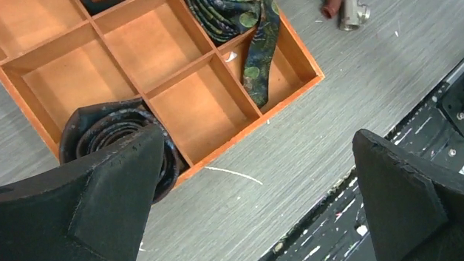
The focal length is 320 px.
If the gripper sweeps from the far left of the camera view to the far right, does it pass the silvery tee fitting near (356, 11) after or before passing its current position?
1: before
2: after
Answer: 2
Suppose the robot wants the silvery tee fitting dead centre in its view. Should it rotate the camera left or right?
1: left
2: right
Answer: 2
